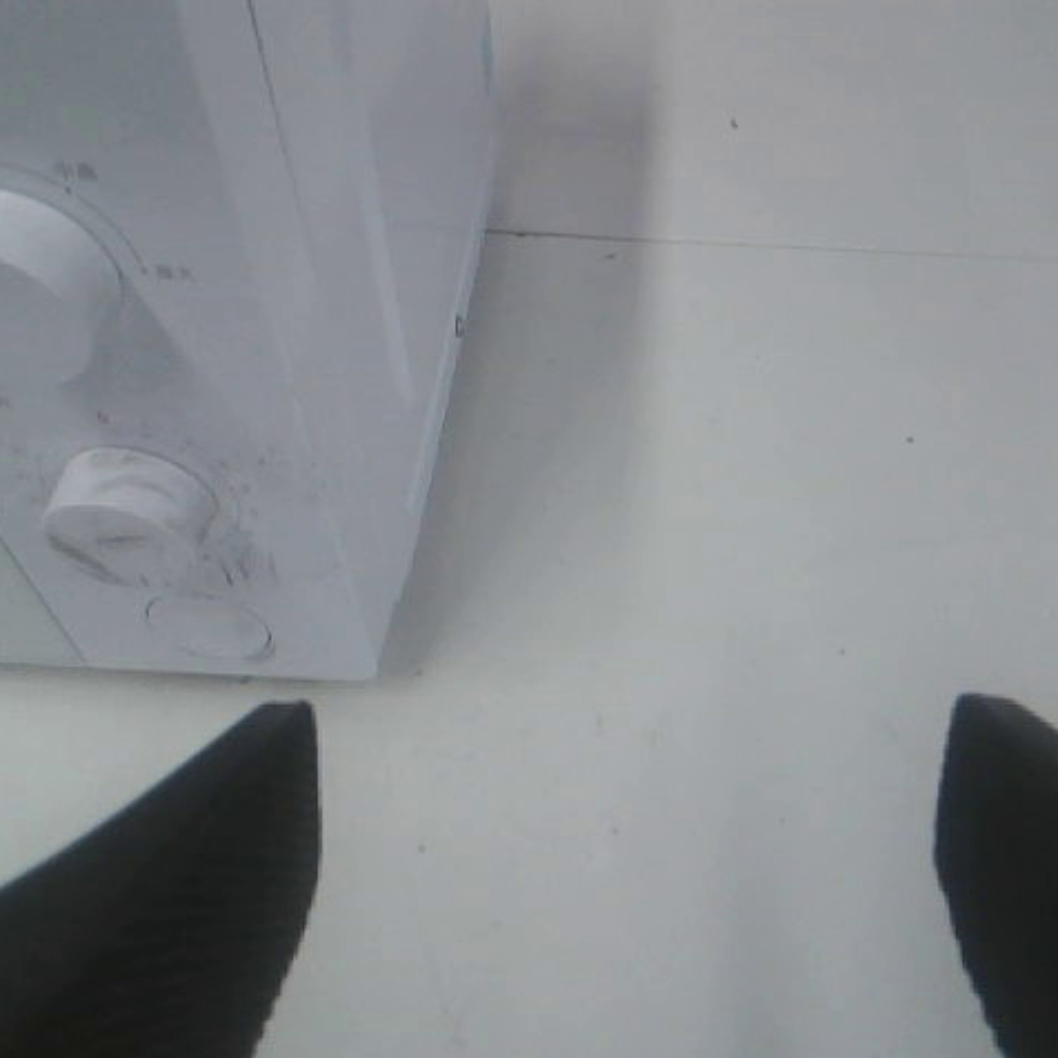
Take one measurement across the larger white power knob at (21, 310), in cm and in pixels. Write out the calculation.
Actual size ≈ 3.9 cm
Edge pixels: (21, 196), (21, 385)
Size in the image = 385 − 196 = 189 px
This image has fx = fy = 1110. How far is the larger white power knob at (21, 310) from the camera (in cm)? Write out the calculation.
Depth = focal length × actual size / size in the image = 1110 × 3.9 / 189 = 22.9 cm
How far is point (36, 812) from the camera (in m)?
0.345
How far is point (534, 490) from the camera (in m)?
0.433
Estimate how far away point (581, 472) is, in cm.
44.0
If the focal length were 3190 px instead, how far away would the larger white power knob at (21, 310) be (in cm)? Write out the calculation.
Depth = focal length × actual size / size in the image = 3190 × 3.9 / 189 = 65.8 cm
